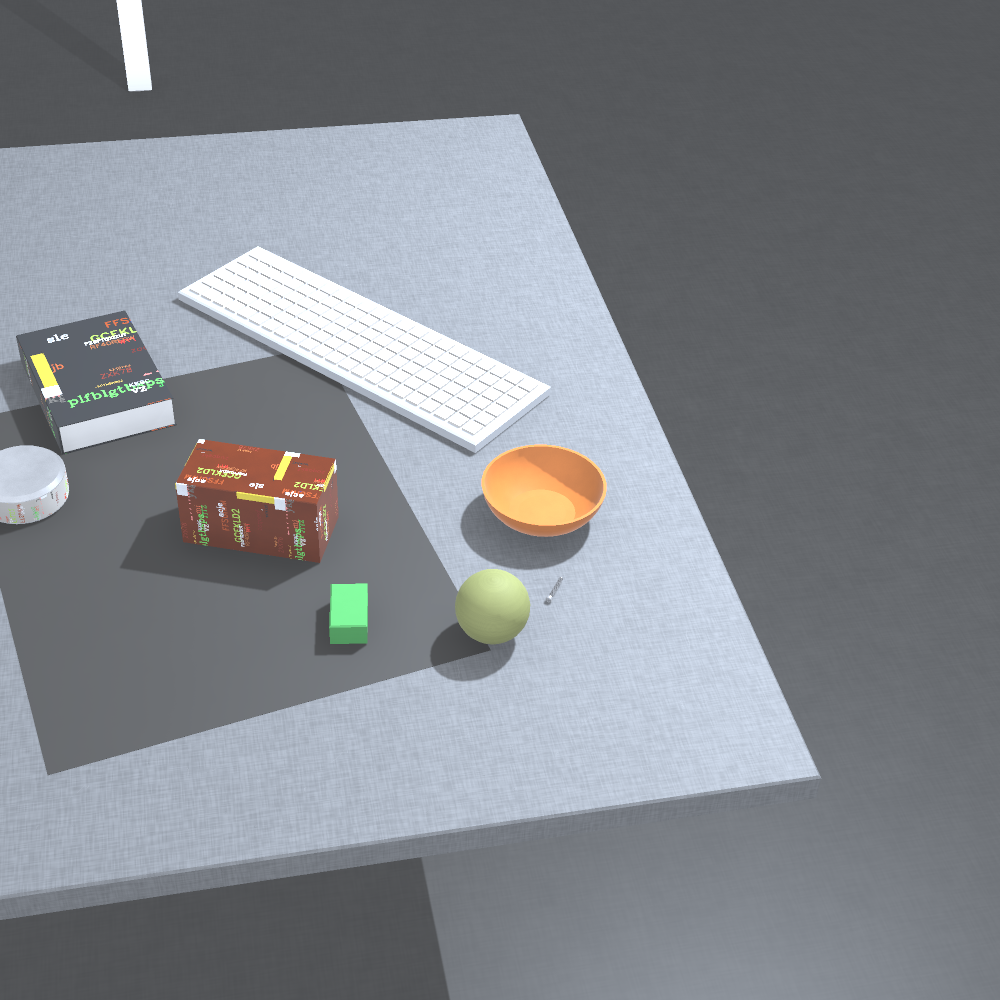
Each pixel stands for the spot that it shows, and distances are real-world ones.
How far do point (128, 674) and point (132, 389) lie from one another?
368 mm

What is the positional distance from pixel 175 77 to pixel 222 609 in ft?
8.65

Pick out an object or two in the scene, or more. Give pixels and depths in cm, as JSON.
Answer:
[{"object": "bowl", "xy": [543, 489], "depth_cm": 154.3}, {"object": "box", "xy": [258, 500], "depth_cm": 141.9}]

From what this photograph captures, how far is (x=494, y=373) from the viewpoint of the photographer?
1666 millimetres

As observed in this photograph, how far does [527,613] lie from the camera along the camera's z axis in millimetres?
1362

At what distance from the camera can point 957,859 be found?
6.804 ft

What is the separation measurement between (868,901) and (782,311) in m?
1.37

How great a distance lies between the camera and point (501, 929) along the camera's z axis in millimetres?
1969

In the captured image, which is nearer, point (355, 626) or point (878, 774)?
point (355, 626)

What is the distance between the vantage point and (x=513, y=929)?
197.0 centimetres

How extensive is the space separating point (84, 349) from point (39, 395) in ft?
0.24

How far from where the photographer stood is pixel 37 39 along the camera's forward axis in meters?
3.87

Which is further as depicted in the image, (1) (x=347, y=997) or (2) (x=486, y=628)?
(1) (x=347, y=997)

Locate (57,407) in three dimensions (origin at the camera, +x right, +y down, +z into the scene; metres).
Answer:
(-0.447, -0.093, 1.566)

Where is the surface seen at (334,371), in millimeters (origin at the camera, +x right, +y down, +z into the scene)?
(-178, -138, 1666)

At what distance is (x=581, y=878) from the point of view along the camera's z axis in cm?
203.1

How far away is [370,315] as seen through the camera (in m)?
1.75

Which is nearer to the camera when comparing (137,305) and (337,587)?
(337,587)
